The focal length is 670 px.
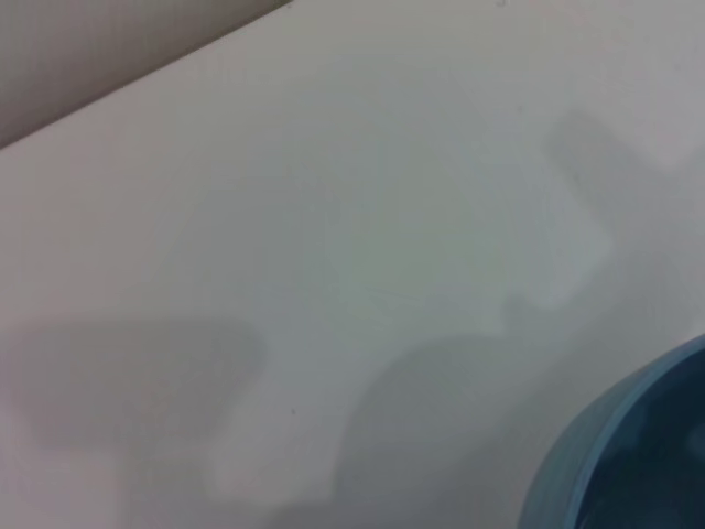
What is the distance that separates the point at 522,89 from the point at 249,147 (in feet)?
0.496

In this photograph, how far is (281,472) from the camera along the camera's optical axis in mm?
277

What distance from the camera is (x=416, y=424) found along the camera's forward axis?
0.288 metres

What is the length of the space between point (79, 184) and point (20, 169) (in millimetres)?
30

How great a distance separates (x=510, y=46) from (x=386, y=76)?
75 mm

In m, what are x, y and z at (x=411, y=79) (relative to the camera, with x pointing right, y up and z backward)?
(0.036, 0.102, -0.366)

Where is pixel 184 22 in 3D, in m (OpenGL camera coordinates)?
(-0.091, 0.139, -0.383)

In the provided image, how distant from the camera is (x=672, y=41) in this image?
0.399 meters

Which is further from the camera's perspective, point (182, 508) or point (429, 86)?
point (429, 86)

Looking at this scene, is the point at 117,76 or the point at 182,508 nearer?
the point at 182,508

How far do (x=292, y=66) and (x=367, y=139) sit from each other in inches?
2.52

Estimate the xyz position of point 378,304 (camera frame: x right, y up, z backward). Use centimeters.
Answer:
(1.5, -1.7, -31.1)

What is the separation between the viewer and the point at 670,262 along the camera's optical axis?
0.331 meters

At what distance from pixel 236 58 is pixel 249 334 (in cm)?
16.5

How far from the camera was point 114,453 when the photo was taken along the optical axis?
0.274 meters

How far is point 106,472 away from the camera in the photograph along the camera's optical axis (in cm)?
27.1

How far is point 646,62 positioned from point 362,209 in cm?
19.3

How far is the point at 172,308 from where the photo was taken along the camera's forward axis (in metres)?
0.305

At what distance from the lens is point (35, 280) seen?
30.5 centimetres

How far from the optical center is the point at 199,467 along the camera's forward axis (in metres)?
0.275
